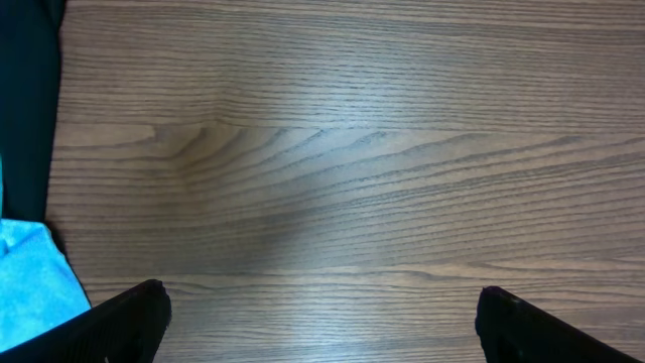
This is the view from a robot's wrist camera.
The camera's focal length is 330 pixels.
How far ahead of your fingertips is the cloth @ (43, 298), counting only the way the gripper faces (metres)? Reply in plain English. The fingertips would draw even with the cloth @ (43, 298) after a forward move of 0.115 metres.
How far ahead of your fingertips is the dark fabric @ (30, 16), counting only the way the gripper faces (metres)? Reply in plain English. The fingertips would draw even with the dark fabric @ (30, 16) after a forward move of 0.175 metres.
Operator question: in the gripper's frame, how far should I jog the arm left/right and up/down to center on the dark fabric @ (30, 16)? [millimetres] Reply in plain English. To center the dark fabric @ (30, 16) on the tool axis, the gripper moves 198 millimetres to the left and 76 millimetres up.
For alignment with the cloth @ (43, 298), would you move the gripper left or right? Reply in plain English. In this image, the cloth @ (43, 298) sits on the gripper's left.
